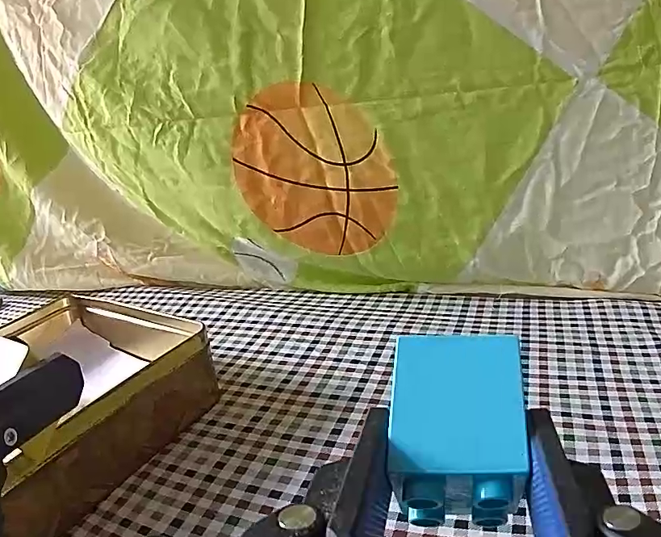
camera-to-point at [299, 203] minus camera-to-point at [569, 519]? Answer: About 0.381 m.
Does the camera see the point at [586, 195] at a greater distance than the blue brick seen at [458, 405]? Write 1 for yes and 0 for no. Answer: 1
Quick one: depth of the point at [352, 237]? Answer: About 0.451 m.
